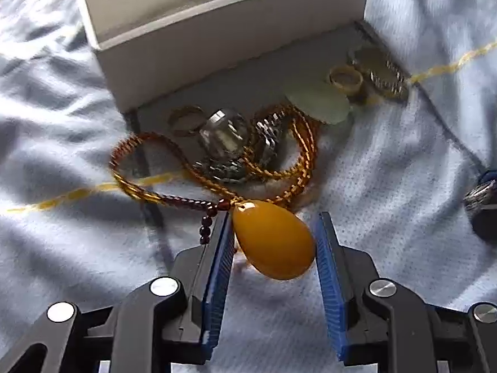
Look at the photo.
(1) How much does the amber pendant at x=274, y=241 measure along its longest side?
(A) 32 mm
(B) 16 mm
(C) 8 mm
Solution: (A)
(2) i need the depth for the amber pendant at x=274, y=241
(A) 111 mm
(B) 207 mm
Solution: (A)
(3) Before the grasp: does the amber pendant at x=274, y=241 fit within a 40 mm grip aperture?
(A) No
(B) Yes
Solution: (B)
